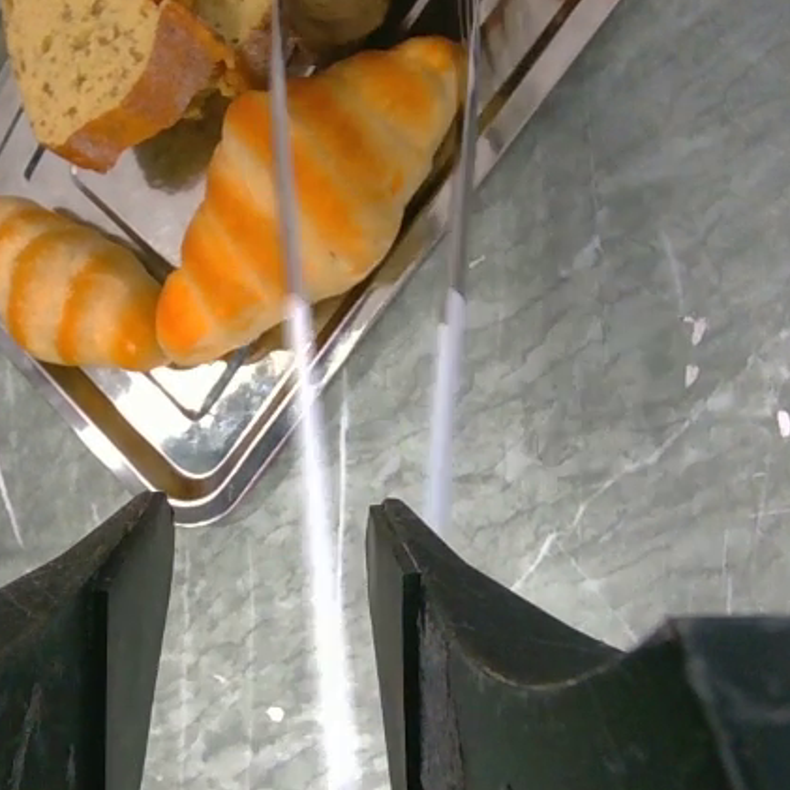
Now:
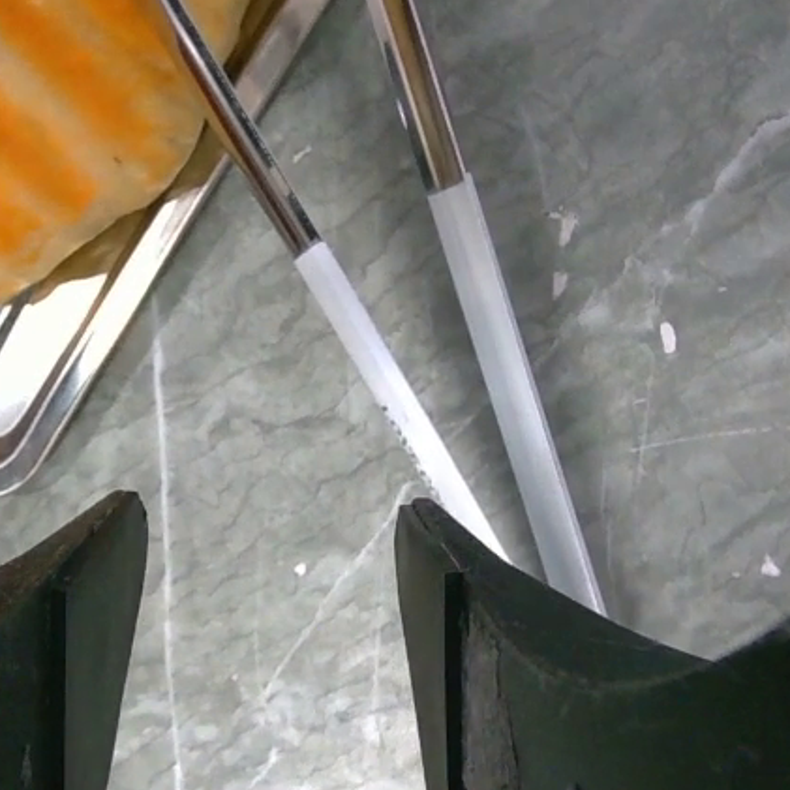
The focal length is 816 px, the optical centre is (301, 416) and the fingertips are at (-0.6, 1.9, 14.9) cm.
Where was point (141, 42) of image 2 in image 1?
[362, 168]
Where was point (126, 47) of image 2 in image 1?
[350, 171]
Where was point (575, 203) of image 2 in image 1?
[706, 310]
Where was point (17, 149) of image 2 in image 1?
[253, 239]
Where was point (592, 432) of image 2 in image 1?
[716, 498]
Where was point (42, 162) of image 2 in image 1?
[270, 251]
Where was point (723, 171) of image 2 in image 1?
out of view
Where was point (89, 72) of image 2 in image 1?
[320, 186]
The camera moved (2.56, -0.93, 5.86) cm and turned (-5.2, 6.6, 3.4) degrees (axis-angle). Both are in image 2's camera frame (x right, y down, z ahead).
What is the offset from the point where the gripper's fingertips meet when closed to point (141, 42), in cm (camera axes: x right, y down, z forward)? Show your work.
Match in image 1: (362, 168)
Lens distortion: small
With the camera's turn undone = (362, 168) rotated by (5.2, -6.6, -3.4) degrees = (251, 84)
Parallax in x = 251 - 141 = 110 px
Pixels from centre = 251 - 301 = -50 px
Depth = (focal length * move right - pixels from centre * move ahead) / parallax = (816 * 2.56 - (-50) * 5.86) / 110 = (2088.96 - (-293)) / 110 = 2381.96 / 110 = 21.7 cm
Right of the camera = (x - centre x) * depth / focal length = (141 - 301) * 21.7 / 816 = -4.3 cm
Down from the camera = (y - centre y) * depth / focal length = (42 - 416) * 21.7 / 816 = -9.9 cm
From the fingertips = (right, down, depth) - fingertips = (-4.3, -9.9, 21.7) - (-0.6, 1.9, 14.9) = (-3.7, -11.8, 6.8) cm
Between the fingers? no
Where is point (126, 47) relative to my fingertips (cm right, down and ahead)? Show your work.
Match in image 1: (350, 171)
Lens distortion: small
With the camera's turn undone = (350, 171) rotated by (5.2, -6.6, -3.4) degrees = (239, 88)
Parallax in x = 239 - 126 = 113 px
Pixels from centre = 239 - 301 = -62 px
Depth = (focal length * move right - pixels from centre * move ahead) / parallax = (816 * 2.56 - (-62) * 5.86) / 113 = (2088.96 - (-363.32)) / 113 = 2452.28 / 113 = 21.7 cm
Right of the camera = (x - centre x) * depth / focal length = (126 - 301) * 21.7 / 816 = -4.7 cm
Down from the camera = (y - centre y) * depth / focal length = (47 - 416) * 21.7 / 816 = -9.8 cm
From the fingertips = (right, down, depth) - fingertips = (-4.7, -9.8, 21.7) - (-0.6, 1.9, 14.9) = (-4.1, -11.7, 6.8) cm
Between the fingers? no
